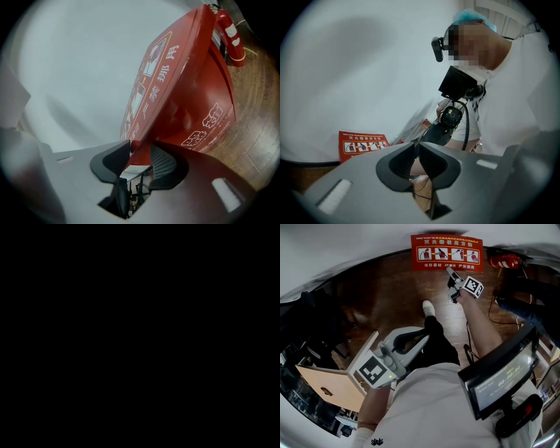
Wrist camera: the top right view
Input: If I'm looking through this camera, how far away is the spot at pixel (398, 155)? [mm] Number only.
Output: 68
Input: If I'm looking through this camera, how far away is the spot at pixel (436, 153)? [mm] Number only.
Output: 69
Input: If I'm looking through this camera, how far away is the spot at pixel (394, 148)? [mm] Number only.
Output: 82
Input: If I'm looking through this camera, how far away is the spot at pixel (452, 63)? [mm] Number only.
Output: 700
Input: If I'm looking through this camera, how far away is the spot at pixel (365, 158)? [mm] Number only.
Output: 48
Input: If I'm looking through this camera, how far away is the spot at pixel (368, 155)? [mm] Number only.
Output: 54
